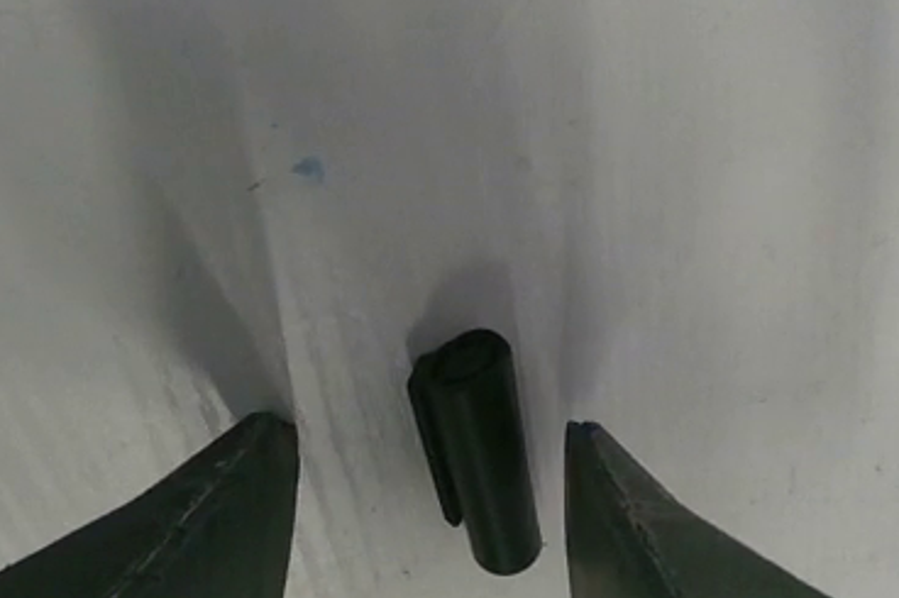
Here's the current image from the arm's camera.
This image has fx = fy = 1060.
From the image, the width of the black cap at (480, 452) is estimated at 1.4 cm.
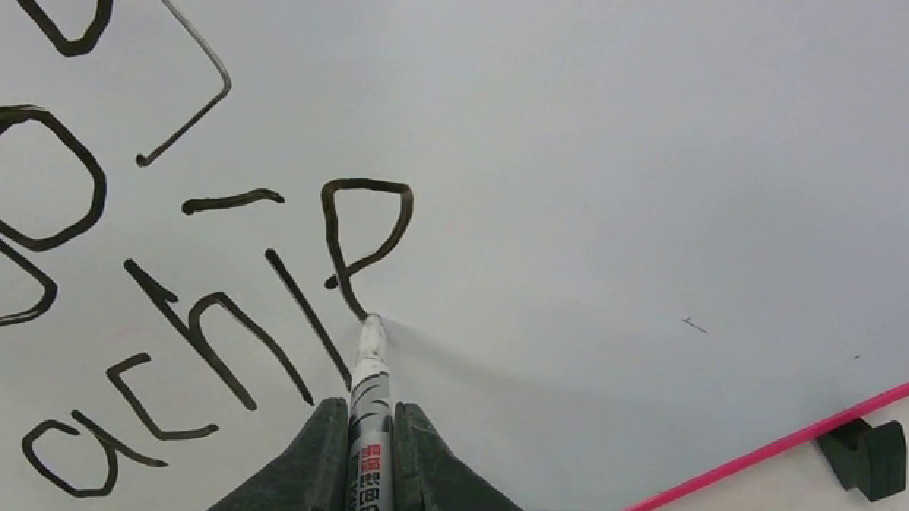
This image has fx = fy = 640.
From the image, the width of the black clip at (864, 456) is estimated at 2.8 cm.
